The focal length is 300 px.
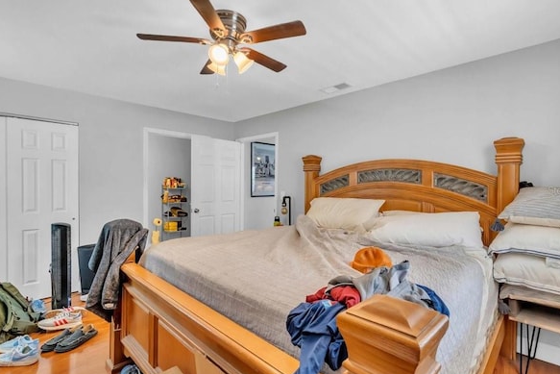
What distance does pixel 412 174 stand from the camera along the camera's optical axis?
286 centimetres

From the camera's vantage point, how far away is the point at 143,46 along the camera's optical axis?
2.41m

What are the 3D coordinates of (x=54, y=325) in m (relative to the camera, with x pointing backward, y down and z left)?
(-2.63, 1.20, 1.95)

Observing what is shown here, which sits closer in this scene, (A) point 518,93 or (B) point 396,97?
(A) point 518,93

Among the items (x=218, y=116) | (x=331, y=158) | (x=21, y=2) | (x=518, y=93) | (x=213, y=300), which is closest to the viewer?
(x=213, y=300)

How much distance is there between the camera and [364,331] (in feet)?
1.97

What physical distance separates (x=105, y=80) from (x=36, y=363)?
2568 millimetres

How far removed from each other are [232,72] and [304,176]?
1.57 meters

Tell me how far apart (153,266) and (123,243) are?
290 millimetres

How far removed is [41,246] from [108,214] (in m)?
0.71

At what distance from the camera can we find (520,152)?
216 centimetres

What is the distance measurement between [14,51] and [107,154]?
1433 mm

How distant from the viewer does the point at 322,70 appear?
110 inches

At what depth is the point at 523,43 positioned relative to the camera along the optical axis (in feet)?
7.18

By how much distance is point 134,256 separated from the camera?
6.79 feet

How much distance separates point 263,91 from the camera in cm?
347

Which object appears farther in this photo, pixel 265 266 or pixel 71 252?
pixel 71 252

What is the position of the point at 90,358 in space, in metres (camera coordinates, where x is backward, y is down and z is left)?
(-2.25, 1.27, 1.40)

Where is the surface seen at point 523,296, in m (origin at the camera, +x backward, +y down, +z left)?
(-1.80, 0.68, -1.50)

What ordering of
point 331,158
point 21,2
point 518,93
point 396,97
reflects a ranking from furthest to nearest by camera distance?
point 331,158 > point 396,97 > point 518,93 > point 21,2

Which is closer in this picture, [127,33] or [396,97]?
[127,33]

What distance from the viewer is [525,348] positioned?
219 cm

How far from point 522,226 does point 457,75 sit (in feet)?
4.73
